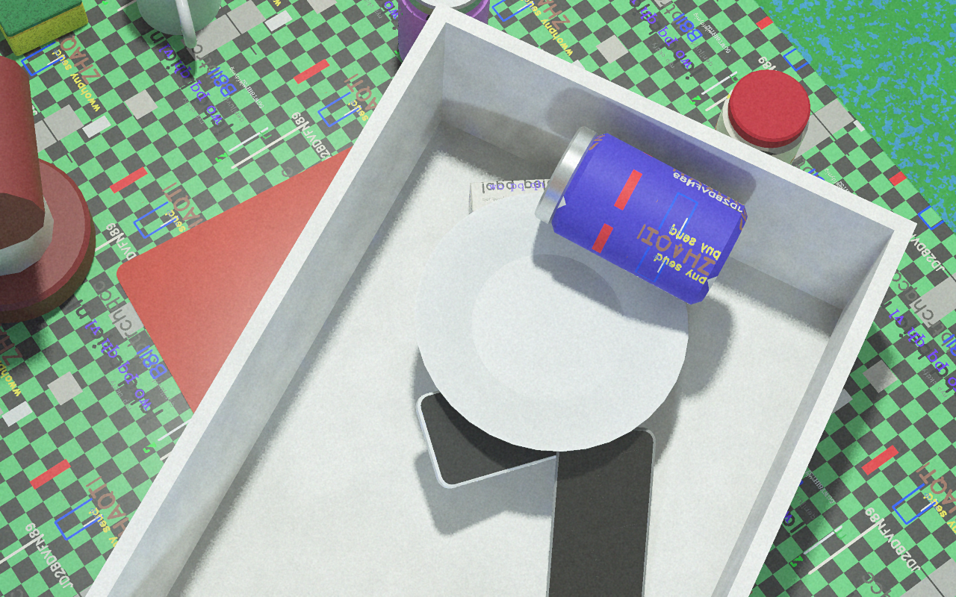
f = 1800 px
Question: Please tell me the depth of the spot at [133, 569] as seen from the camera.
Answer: 4.1 ft

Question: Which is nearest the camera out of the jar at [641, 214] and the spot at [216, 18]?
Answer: the jar at [641, 214]

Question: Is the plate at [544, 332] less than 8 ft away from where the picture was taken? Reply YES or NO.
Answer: YES

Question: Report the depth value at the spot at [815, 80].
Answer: 5.1 ft

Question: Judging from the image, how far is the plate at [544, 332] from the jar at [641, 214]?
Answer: 0.4 ft

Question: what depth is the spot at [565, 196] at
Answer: 4.4 ft

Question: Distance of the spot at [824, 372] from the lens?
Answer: 4.4 ft

